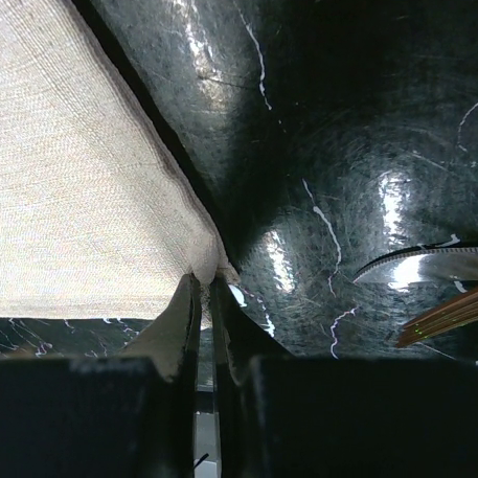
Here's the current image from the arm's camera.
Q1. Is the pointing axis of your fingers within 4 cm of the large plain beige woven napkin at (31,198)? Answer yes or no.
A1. No

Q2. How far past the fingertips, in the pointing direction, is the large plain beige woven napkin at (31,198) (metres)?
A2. 0.018

